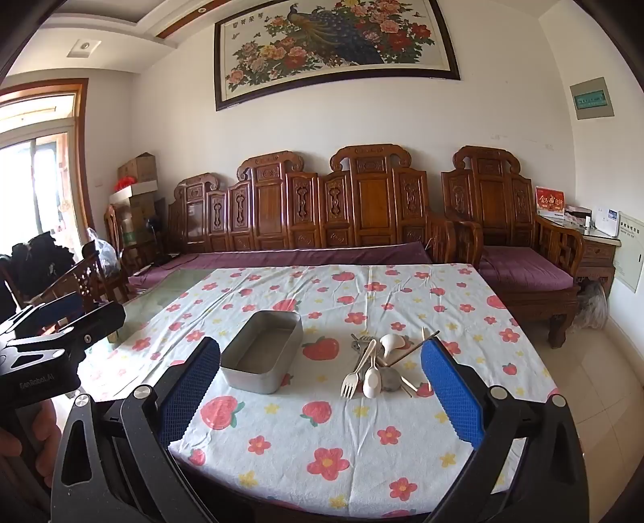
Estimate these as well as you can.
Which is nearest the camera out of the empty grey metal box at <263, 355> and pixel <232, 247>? The empty grey metal box at <263, 355>.
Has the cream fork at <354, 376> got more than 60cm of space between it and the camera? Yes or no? No.
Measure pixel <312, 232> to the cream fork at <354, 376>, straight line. Approx. 128.9cm.
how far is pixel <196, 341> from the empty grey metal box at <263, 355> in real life Approx. 20.8cm.
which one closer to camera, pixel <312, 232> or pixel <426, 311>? Pixel <426, 311>.
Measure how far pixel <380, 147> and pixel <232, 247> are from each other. Approx. 126.3cm.
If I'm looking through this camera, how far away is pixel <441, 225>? Approx. 101.0cm.
